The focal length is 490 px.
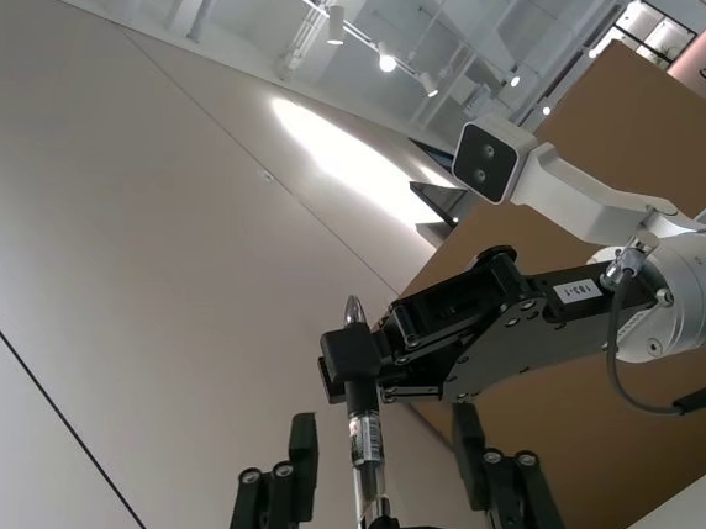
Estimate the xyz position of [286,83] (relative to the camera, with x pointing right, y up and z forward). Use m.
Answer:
(-0.346, 0.952, 2.559)

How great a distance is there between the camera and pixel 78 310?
679 mm

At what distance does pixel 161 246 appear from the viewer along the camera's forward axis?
0.893m

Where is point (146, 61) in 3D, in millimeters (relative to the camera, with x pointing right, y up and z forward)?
(-664, 654, 1567)

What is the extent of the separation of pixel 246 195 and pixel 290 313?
0.420 m

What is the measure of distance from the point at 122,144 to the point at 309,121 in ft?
3.916

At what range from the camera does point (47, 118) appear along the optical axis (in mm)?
990

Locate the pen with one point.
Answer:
(363, 453)

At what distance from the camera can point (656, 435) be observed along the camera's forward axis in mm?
753

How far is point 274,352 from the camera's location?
0.855 metres

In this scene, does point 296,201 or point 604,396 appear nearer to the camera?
point 604,396

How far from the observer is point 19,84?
102.4 cm

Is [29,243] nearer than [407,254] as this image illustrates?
Yes

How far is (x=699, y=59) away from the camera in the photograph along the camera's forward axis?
398.0 centimetres

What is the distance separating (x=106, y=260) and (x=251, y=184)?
58.7 centimetres

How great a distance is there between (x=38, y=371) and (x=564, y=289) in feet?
1.988

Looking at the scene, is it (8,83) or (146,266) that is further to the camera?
(8,83)

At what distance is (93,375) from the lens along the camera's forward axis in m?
0.618
